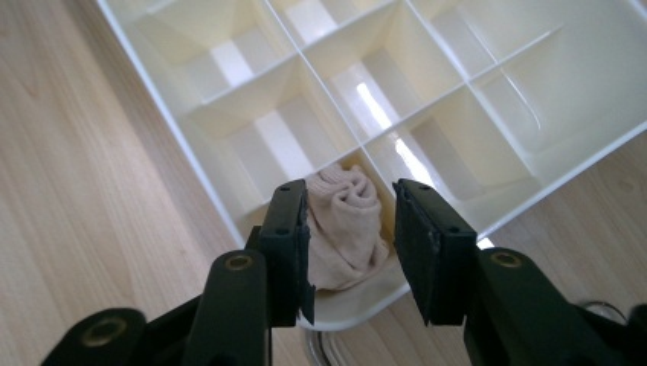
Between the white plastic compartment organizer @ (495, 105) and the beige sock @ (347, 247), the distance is six inches.
